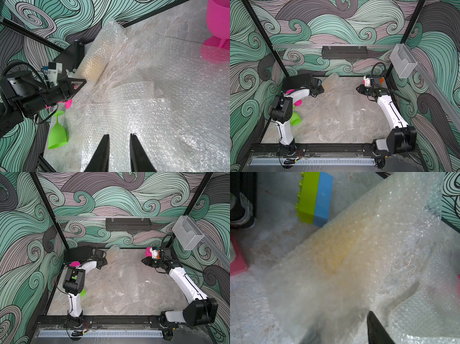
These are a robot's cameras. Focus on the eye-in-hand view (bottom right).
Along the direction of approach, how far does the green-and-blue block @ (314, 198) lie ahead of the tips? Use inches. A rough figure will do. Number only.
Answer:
4
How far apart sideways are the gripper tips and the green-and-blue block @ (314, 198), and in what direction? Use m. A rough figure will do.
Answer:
0.04 left
